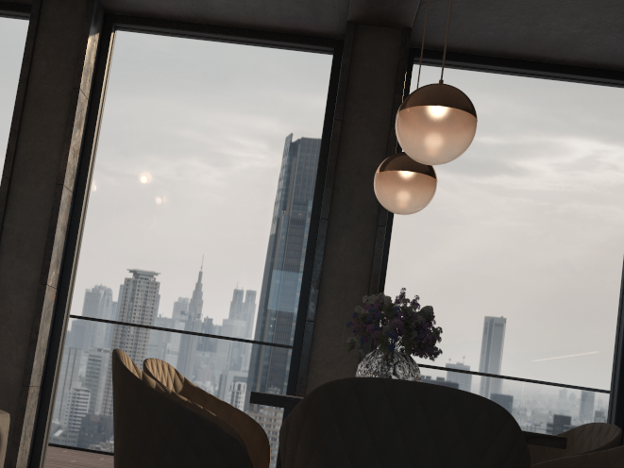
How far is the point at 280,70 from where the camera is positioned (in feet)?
17.6

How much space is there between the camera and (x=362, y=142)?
499 centimetres

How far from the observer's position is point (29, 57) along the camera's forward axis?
198 inches

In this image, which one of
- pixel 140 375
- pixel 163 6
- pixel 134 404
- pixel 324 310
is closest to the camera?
pixel 134 404

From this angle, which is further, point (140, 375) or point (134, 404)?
point (140, 375)

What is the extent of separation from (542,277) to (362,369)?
2.71 m

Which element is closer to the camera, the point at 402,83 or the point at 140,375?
the point at 140,375

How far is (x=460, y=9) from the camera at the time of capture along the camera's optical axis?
482 cm

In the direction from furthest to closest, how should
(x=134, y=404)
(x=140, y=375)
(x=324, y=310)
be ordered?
1. (x=324, y=310)
2. (x=140, y=375)
3. (x=134, y=404)

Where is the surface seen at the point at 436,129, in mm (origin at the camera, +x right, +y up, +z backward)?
(353, 295, -2455)

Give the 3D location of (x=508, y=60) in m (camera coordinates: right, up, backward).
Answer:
(1.20, 1.05, -5.35)

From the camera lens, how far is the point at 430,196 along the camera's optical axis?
319 centimetres

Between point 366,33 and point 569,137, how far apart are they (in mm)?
1397

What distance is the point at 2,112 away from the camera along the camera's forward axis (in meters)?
5.27

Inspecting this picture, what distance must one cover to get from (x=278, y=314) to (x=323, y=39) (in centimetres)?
175

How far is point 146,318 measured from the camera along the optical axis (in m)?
5.04

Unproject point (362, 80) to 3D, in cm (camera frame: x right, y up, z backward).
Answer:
(29, 90, -507)

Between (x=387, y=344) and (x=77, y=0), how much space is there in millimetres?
3471

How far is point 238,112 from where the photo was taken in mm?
5301

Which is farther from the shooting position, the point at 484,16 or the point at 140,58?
the point at 140,58

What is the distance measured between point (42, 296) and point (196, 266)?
0.95 metres

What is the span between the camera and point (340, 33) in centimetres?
529

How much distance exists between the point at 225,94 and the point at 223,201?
2.25ft
